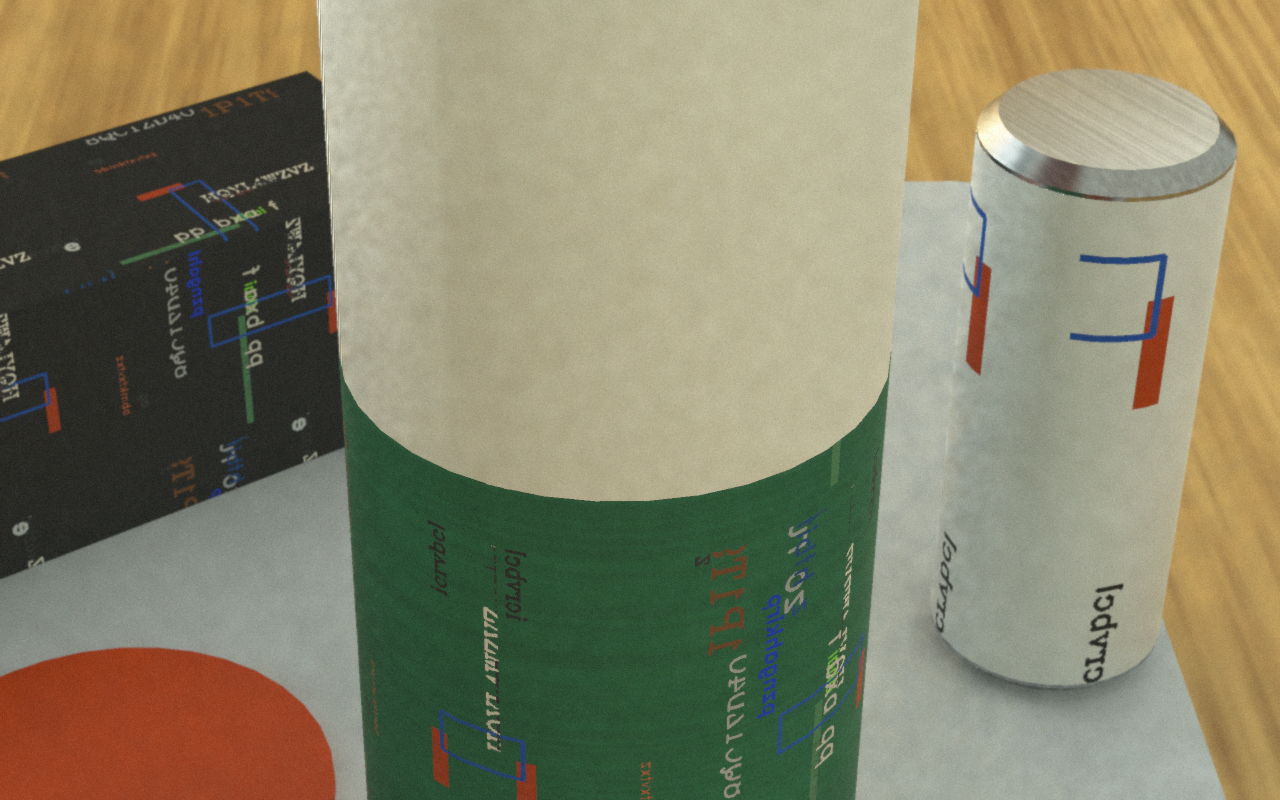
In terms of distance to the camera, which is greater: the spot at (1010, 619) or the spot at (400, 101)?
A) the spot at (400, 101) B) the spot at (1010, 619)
B
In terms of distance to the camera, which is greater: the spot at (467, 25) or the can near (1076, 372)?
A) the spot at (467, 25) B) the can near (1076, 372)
B
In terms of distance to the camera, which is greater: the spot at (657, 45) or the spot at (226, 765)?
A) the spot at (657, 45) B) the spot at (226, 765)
B
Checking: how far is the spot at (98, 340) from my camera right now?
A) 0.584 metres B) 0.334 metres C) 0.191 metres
A
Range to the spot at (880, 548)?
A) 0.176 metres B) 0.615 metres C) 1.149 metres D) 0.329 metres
B
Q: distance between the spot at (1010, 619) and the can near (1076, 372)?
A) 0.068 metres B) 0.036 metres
A
